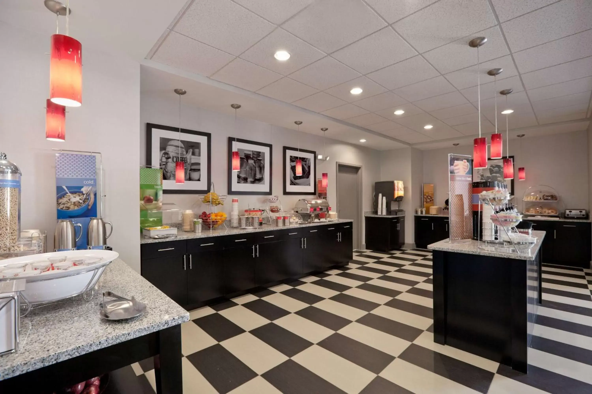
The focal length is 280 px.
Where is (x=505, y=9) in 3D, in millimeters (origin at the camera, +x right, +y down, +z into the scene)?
(1590, -1429, 2119)

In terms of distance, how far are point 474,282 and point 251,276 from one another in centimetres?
262

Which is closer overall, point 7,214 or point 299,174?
point 7,214

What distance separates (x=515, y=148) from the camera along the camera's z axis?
256 inches

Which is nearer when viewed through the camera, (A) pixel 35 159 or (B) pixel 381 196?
(A) pixel 35 159

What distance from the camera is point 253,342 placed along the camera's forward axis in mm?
2574

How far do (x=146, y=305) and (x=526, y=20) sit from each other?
3300mm

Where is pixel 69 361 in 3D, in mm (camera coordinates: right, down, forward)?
(-717, 520, 881)

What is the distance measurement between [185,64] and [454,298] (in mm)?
3522

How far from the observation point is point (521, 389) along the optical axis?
1939 mm

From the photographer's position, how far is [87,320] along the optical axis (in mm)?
1042

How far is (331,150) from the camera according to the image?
6379mm

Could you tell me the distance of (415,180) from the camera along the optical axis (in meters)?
7.52

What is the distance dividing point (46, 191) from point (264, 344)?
232 centimetres

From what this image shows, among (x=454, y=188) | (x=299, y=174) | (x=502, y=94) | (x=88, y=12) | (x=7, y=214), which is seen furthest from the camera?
(x=299, y=174)

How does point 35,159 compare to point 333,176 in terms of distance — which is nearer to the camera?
point 35,159

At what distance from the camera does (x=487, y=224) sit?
2.72 meters

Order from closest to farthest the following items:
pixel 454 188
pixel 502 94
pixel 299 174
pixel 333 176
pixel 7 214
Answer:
pixel 7 214 → pixel 454 188 → pixel 502 94 → pixel 299 174 → pixel 333 176

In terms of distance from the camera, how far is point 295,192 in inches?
218

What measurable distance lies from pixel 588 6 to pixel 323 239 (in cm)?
401

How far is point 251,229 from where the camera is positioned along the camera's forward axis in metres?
4.01

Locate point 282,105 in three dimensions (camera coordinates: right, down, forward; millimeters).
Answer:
(-196, -1368, 4168)

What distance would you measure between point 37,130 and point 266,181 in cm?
316
